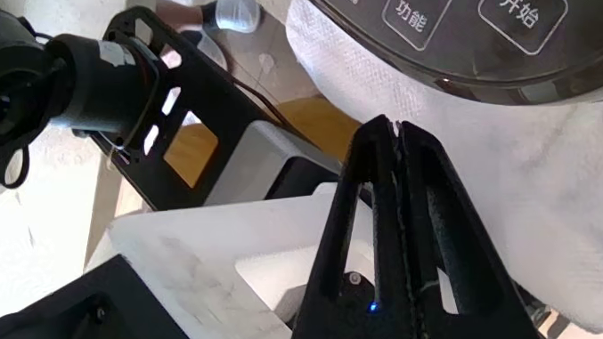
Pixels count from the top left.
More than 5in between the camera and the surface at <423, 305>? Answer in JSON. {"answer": false}
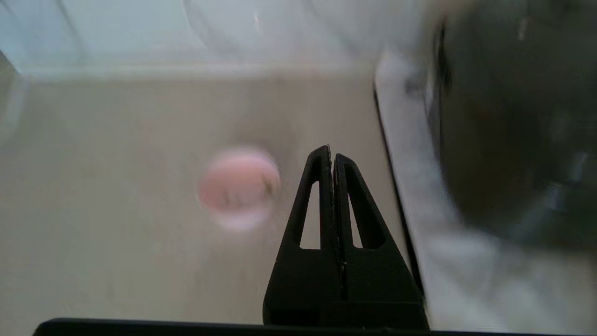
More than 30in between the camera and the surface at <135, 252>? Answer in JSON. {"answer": false}
